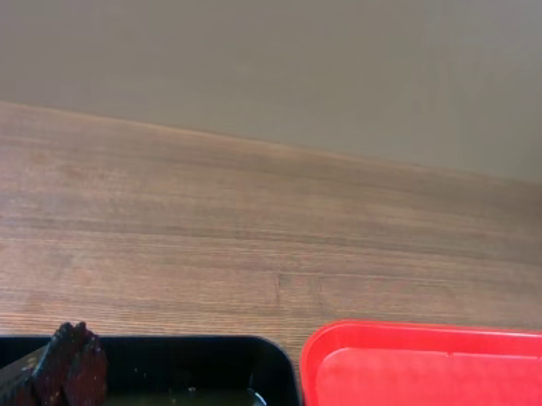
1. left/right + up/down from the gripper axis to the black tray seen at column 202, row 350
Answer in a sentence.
You'd move 70 mm left and 122 mm down.
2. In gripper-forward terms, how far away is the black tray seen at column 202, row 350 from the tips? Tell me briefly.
Around 121 mm forward.
